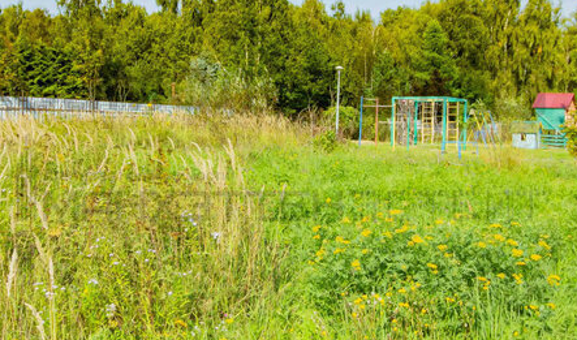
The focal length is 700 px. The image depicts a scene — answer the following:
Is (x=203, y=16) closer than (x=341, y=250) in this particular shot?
No

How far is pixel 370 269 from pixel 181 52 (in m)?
36.4

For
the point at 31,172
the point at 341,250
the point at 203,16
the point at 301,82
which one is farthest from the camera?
the point at 203,16

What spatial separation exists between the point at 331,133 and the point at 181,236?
13566mm

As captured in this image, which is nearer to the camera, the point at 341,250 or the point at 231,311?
the point at 231,311

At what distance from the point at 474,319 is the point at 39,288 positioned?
217 centimetres

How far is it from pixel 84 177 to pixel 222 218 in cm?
161

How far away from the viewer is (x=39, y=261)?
344 centimetres

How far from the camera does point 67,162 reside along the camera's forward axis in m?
5.59

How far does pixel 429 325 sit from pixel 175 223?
1.87 m

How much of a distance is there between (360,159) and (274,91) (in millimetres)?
11427

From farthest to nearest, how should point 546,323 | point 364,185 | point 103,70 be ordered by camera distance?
point 103,70
point 364,185
point 546,323

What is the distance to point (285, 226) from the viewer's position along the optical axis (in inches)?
237

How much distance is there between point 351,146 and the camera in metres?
20.1

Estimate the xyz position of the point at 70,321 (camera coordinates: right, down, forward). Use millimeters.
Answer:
(-1001, 696, 3176)

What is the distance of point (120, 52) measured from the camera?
39.2m

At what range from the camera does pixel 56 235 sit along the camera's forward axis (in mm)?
3716

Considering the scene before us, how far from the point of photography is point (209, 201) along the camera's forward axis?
4.73 m

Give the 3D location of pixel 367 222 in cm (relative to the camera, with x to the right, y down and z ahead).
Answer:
(57, 38, 500)

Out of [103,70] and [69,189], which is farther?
[103,70]

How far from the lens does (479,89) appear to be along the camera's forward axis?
41139 mm

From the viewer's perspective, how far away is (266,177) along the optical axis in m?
10.1

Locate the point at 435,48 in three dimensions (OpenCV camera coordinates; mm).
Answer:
(8469, -6957, 40558)
